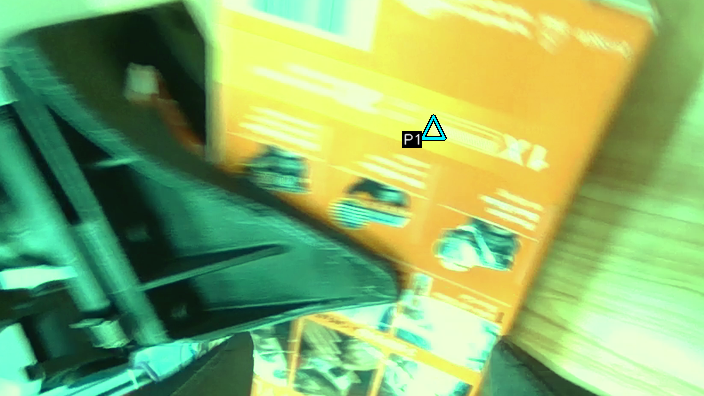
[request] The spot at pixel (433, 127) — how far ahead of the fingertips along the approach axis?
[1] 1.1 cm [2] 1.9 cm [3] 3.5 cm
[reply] 3
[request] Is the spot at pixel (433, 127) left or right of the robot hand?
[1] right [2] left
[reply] 1
